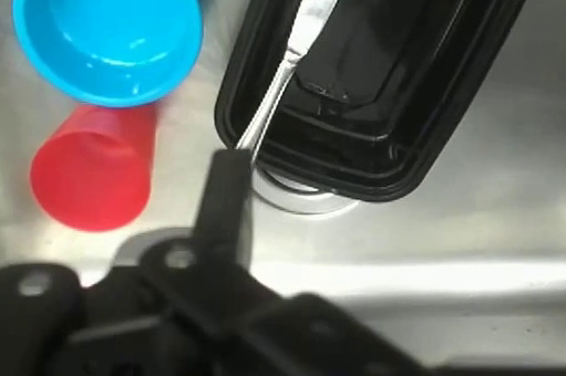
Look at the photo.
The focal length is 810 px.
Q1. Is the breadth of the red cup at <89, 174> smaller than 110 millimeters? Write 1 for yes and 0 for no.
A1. 1

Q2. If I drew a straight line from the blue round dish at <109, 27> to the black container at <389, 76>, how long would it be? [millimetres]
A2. Just about 195 millimeters.

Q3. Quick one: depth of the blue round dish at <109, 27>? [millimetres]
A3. About 548 millimeters from the camera.

